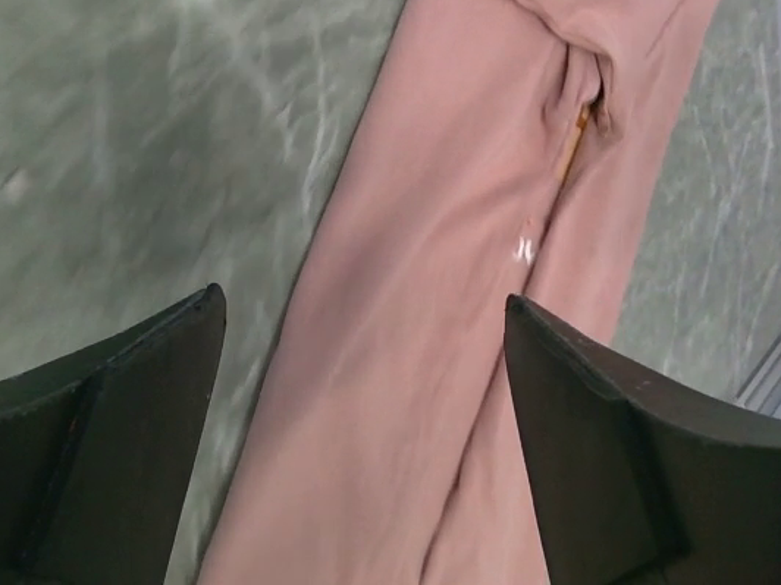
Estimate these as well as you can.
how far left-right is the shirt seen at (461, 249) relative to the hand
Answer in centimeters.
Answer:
4.3 to the right
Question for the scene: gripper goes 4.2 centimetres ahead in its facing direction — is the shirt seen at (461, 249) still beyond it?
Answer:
Yes.
